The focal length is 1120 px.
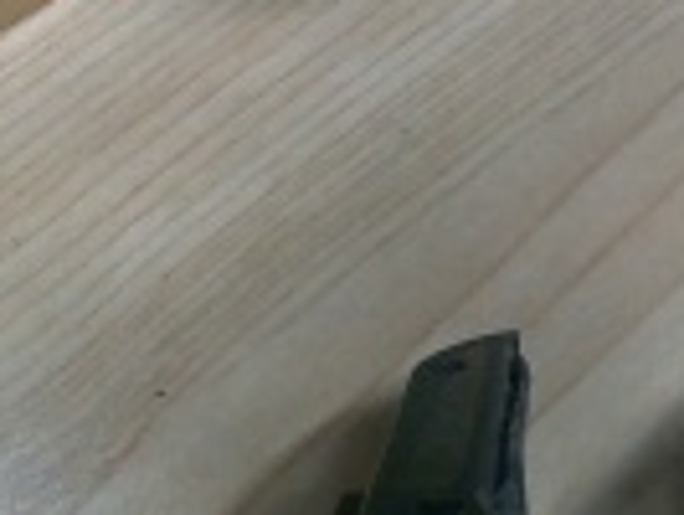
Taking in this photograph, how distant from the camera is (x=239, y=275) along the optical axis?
12.8 centimetres

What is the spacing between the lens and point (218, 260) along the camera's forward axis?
12.9 centimetres

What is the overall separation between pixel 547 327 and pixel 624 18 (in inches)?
1.51

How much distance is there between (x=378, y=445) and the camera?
0.386 feet

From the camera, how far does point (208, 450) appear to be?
0.12 m

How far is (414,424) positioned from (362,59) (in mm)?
62

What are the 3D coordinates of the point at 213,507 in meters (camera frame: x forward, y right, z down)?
(0.119, -0.013, 0.026)

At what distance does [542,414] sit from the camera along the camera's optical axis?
116 millimetres

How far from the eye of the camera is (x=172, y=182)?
0.437ft

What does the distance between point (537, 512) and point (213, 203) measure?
0.05 m

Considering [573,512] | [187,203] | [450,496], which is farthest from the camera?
[187,203]

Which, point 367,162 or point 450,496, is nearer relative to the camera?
point 450,496

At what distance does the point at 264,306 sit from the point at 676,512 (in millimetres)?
50

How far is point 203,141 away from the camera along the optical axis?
0.13 metres

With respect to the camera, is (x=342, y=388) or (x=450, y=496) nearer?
(x=450, y=496)

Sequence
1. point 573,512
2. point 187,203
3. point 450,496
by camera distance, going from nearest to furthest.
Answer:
point 450,496, point 573,512, point 187,203

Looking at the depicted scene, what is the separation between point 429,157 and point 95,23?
1.70 inches

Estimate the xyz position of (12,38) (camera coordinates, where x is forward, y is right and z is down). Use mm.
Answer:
(144, -37, -25)

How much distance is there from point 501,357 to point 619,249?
35 mm

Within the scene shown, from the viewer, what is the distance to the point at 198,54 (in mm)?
138

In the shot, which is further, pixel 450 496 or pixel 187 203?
pixel 187 203

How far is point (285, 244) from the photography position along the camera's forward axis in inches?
5.04

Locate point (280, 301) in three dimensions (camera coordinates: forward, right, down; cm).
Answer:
(12.6, -0.6, 0.5)
